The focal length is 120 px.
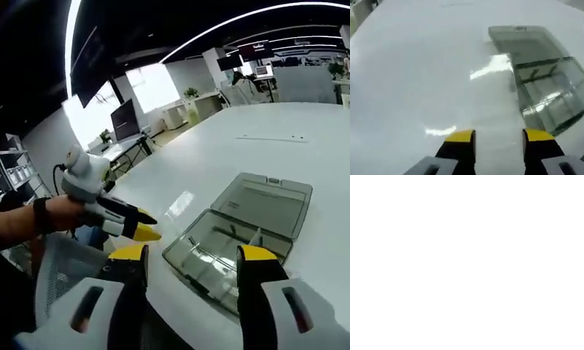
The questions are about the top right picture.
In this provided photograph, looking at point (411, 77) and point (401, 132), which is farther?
point (411, 77)

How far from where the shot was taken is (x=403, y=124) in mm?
178

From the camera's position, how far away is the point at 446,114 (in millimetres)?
187

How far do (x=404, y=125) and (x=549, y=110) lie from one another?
252mm

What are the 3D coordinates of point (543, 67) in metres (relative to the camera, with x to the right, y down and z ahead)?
(0.141, -0.036, 0.190)

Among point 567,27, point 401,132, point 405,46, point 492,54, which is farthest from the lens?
point 567,27

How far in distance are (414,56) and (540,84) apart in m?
0.276

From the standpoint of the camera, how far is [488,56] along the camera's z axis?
24.3cm

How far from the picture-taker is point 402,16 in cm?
38.0

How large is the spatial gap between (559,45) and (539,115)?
0.596 ft

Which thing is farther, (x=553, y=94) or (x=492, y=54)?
(x=492, y=54)

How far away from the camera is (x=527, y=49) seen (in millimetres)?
215

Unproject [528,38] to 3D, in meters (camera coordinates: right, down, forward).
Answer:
(0.141, -0.116, 0.239)

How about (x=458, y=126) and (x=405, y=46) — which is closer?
(x=458, y=126)

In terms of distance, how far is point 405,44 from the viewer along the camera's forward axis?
279 mm

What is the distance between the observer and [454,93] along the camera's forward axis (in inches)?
8.07

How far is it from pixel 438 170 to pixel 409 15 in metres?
0.505

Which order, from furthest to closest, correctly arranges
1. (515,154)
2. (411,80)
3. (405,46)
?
(405,46) > (411,80) > (515,154)

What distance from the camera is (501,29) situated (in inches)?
9.35

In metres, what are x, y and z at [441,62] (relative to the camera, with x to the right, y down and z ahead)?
(-0.054, -0.050, 0.240)

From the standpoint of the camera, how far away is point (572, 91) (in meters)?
0.188

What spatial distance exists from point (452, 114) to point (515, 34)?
21.7 centimetres

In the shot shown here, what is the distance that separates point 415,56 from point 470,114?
0.579 feet
